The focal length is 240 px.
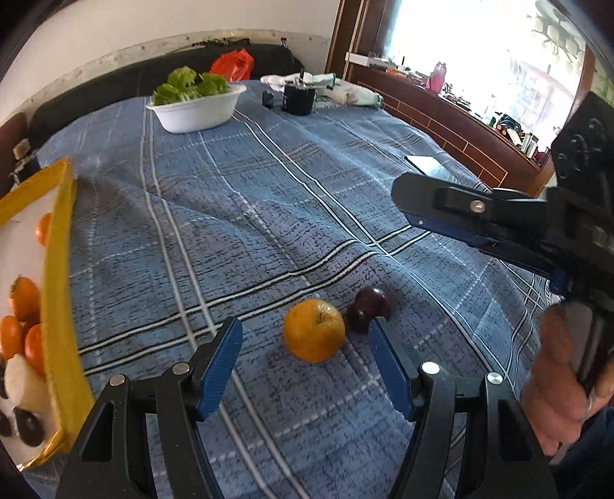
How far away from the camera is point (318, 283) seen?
0.162m

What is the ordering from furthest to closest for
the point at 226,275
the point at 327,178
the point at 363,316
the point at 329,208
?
1. the point at 327,178
2. the point at 329,208
3. the point at 226,275
4. the point at 363,316

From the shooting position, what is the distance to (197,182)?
0.206 meters

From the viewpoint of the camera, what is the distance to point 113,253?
0.473ft

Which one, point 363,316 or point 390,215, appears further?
point 390,215

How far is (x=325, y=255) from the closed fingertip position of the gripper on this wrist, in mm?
59

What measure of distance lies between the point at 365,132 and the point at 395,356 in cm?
37.8

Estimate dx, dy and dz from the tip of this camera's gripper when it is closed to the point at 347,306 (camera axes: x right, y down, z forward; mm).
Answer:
(27, -3, 22)

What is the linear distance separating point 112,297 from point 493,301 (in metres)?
0.322

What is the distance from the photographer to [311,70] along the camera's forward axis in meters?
1.302

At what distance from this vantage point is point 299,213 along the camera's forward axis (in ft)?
0.648

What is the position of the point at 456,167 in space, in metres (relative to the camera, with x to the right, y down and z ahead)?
(0.266, -0.161, 0.333)

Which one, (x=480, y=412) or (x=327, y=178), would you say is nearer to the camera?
(x=480, y=412)

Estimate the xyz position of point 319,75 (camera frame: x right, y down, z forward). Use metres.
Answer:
(0.031, -0.425, 0.429)

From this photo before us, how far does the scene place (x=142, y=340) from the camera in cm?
11.4

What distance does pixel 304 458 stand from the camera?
8.9 cm

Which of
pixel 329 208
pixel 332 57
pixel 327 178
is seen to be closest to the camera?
pixel 329 208

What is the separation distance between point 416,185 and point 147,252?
0.598ft

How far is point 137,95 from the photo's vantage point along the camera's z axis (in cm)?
81.2

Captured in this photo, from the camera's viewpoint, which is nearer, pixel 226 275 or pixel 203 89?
pixel 226 275

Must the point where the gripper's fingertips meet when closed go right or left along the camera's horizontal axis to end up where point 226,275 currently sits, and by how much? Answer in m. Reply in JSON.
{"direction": "left", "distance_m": 0.054}

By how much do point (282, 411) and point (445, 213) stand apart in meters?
0.124

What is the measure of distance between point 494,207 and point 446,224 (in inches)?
0.93

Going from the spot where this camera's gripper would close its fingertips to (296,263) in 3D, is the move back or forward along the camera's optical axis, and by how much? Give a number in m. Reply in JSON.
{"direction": "forward", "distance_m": 0.039}

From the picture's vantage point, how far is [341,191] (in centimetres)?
23.5

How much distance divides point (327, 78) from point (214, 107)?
1.052ft

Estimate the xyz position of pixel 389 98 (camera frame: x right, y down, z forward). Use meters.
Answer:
(0.420, -0.806, 0.932)
